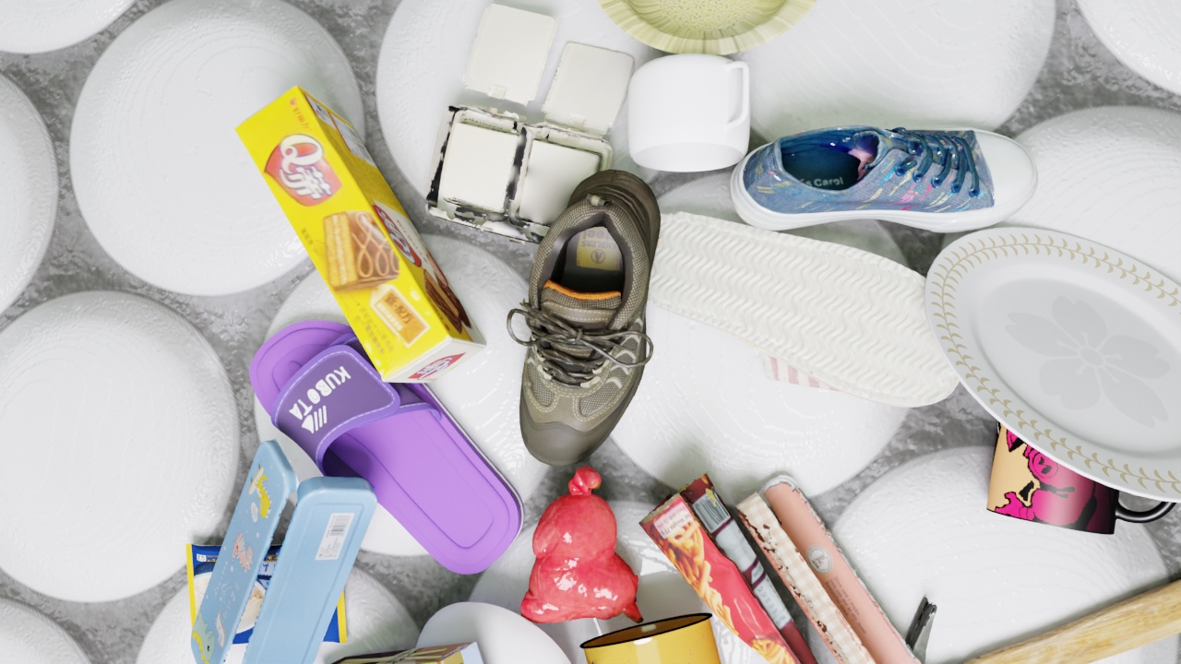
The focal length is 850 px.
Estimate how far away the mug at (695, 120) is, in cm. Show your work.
Edges: (627, 112), (749, 112)
Physical size across the view ≈ 9.3 cm
Size in pixels = 749 - 627 = 122 px
Distance from the camera = focal length * physical size / size in pixels = 850 * 9.3 / 122 = 64.8 cm
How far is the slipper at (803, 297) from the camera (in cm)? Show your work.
Edges: (648, 293), (959, 380)
Physical size across the view ≈ 25.1 cm
Size in pixels = sqrt((959 - 648)^2 + (380 - 293)^2) = 323 px
Distance from the camera = focal length * physical size / size in pixels = 850 * 25.1 / 323 = 66.1 cm
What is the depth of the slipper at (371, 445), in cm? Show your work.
Edges: (262, 344), (514, 539)
Physical size across the view ≈ 25.3 cm
Size in pixels = sqrt((514 - 262)^2 + (539 - 344)^2) = 319 px
Distance from the camera = focal length * physical size / size in pixels = 850 * 25.3 / 319 = 67.4 cm
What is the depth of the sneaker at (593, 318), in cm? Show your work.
Edges: (590, 175), (573, 464)
Physical size across the view ≈ 21.0 cm
Size in pixels = sqrt((590 - 573)^2 + (464 - 175)^2) = 289 px
Distance from the camera = focal length * physical size / size in pixels = 850 * 21.0 / 289 = 61.8 cm
